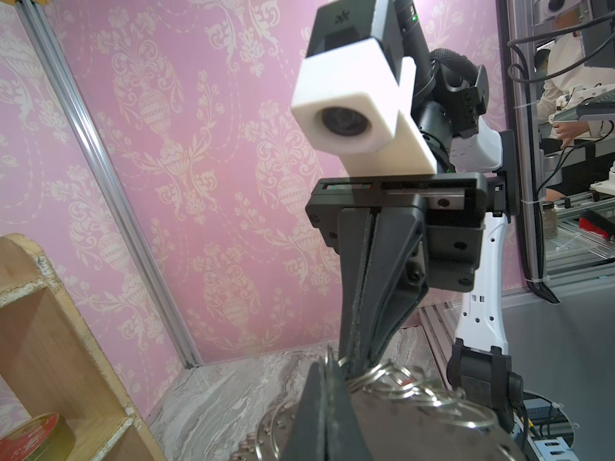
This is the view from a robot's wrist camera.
camera-nearest of the surface at (346, 314) and the surface at (152, 383): The surface at (346, 314).
depth gap the surface at (166, 167) vs the surface at (576, 433): 0.36 m.
shallower of the surface at (584, 128) and the surface at (54, 309): The surface at (54, 309).
